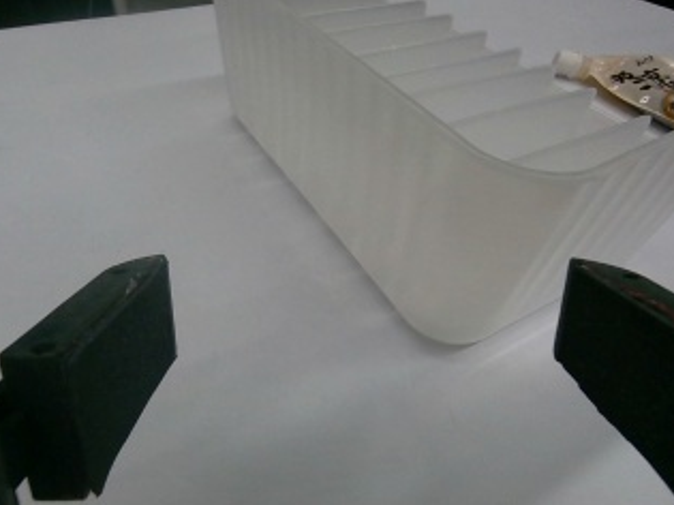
Operator: does the camera sit more than 26 cm from the flat sauce pouch
Answer yes or no.
Robot: Yes.
